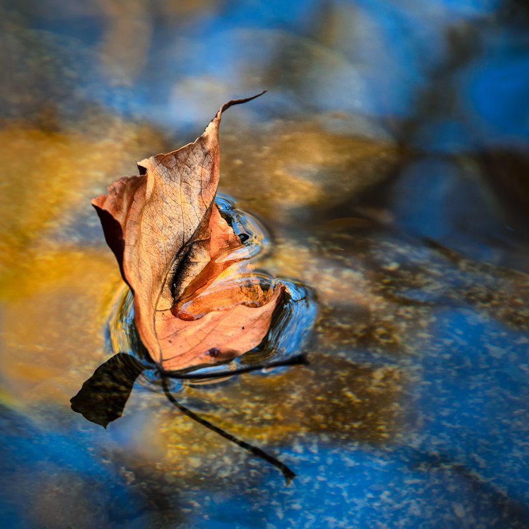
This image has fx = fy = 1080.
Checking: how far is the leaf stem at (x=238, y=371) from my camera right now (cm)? 32.8 centimetres.
